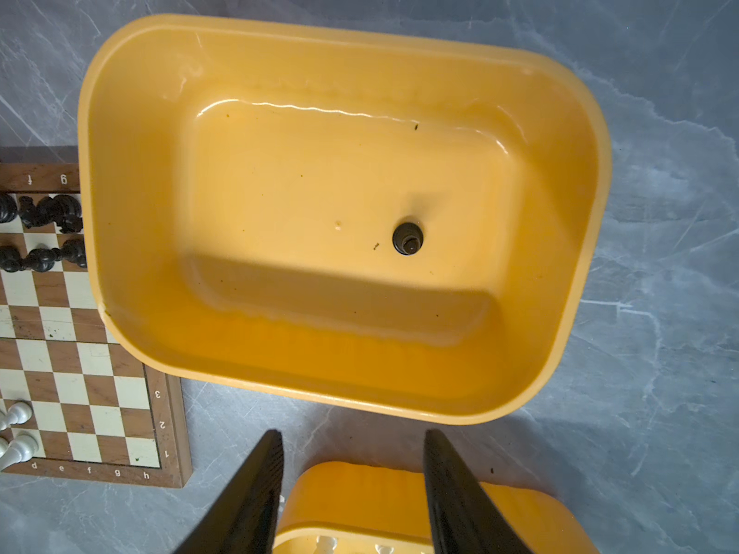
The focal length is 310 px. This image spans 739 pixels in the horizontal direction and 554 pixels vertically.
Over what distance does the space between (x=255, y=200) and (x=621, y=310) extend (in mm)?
255

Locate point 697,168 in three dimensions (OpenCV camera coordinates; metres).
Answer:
(0.195, -0.061, 0.195)

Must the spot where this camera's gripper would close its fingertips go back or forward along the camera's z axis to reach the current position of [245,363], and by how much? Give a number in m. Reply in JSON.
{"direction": "forward", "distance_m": 0.083}

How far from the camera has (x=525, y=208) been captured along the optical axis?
0.19 m

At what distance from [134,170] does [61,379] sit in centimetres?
18.2

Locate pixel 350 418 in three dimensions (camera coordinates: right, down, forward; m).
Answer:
(-0.016, 0.104, 0.247)

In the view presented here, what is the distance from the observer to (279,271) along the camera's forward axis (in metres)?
0.22

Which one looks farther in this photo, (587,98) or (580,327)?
(580,327)

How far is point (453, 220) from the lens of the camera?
0.670 ft

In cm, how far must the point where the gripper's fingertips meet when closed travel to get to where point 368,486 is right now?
15.9

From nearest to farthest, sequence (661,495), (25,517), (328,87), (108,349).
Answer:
(328,87)
(108,349)
(661,495)
(25,517)

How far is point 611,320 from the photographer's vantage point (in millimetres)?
219

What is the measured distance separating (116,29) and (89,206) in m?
0.12

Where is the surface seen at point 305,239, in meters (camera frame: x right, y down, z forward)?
(-0.044, -0.024, 0.211)

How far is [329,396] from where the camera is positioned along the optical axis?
0.17 metres

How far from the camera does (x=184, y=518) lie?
0.914 feet

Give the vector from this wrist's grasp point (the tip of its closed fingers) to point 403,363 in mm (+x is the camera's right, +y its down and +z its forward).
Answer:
(27, 3, 106)

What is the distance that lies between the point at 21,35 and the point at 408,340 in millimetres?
324

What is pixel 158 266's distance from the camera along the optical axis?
0.20 metres

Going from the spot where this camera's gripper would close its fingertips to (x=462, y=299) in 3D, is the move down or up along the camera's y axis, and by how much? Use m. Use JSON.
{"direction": "up", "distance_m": 0.034}

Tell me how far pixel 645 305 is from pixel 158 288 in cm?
31.8

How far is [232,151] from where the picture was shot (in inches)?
7.81

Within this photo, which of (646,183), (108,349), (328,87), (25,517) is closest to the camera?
(328,87)

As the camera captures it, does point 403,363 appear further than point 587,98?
Yes

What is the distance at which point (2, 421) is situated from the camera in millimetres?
224

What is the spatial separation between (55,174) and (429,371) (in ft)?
0.90
